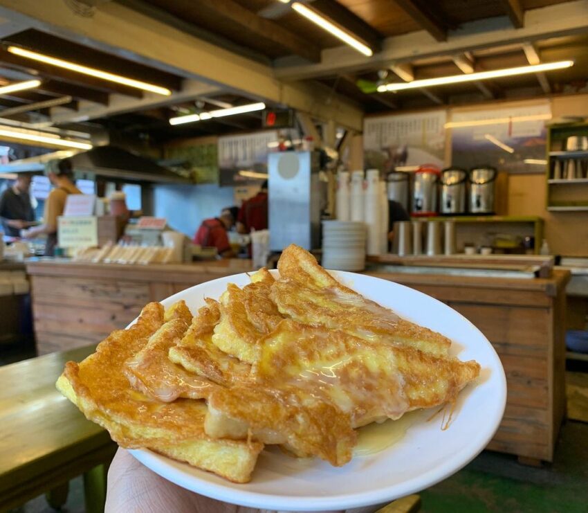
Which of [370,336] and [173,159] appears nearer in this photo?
[370,336]

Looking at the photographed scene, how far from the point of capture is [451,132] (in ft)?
20.5

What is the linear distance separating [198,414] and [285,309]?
249 mm

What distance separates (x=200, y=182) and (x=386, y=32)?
18.1 ft

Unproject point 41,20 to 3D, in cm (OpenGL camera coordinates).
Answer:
(-161, 150, -287)

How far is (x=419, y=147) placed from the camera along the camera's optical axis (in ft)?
21.3

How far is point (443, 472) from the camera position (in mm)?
535

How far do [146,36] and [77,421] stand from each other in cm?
311

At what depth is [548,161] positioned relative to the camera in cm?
543

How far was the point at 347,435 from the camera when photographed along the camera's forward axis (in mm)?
583

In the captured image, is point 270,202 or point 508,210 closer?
point 270,202

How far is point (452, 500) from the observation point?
2.25 m

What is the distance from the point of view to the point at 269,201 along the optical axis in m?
3.40

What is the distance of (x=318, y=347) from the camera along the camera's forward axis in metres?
0.68

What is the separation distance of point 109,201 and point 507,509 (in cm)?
399

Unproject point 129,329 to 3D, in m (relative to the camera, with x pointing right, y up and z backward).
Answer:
(-0.31, -0.14, -0.84)

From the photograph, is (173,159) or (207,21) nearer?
(207,21)

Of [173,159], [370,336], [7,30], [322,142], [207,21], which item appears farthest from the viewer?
[173,159]

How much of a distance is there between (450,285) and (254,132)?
20.6 ft

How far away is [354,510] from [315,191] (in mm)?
2658

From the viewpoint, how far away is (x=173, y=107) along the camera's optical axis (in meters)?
6.59

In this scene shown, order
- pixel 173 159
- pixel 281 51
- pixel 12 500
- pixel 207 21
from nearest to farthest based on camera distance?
pixel 12 500
pixel 207 21
pixel 281 51
pixel 173 159

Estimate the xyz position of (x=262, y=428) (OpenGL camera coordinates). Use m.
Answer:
(-0.04, -0.21, -0.55)
